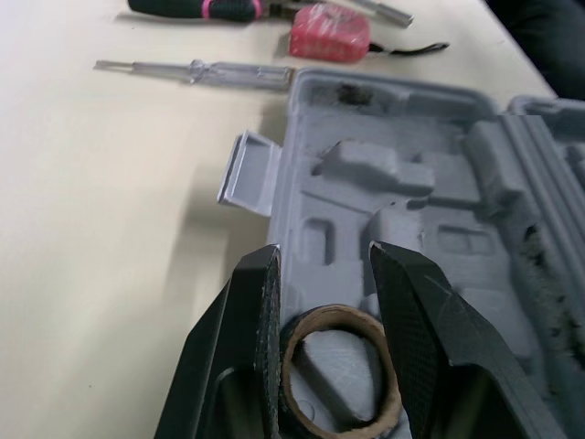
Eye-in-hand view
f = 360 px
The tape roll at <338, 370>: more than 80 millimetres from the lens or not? Yep.
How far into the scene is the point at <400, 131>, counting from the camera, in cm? Estimated at 20.9 centimetres.
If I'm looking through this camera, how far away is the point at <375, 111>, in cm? Roughly 21.8 centimetres.
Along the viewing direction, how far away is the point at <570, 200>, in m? The point at <570, 200> sits about 0.160 metres away.
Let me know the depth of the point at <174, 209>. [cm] Approximately 16.5 centimetres.
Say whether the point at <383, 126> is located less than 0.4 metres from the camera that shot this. Yep.
